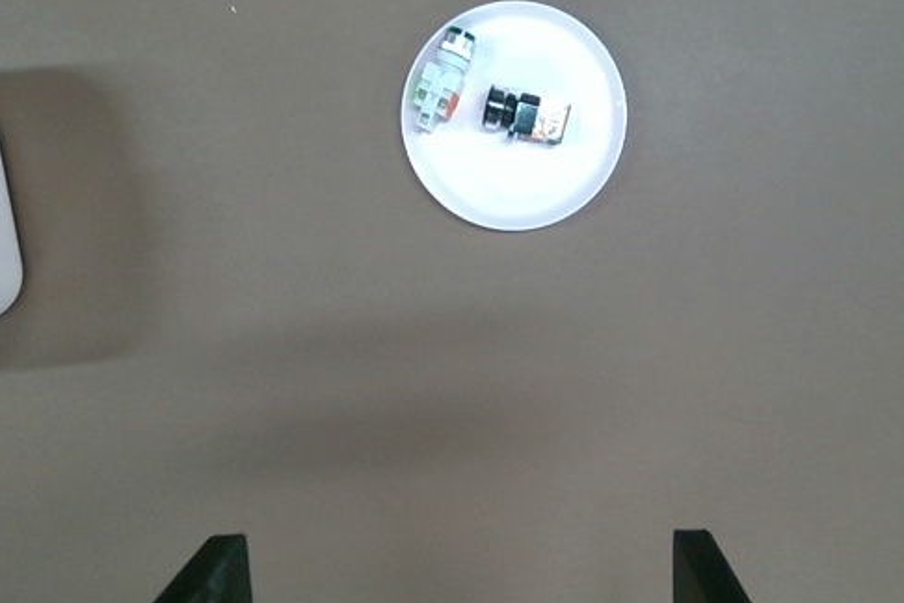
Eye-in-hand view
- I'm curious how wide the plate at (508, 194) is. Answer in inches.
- 7.3 inches.
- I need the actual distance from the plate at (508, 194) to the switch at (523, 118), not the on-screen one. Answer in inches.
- 2.6 inches.
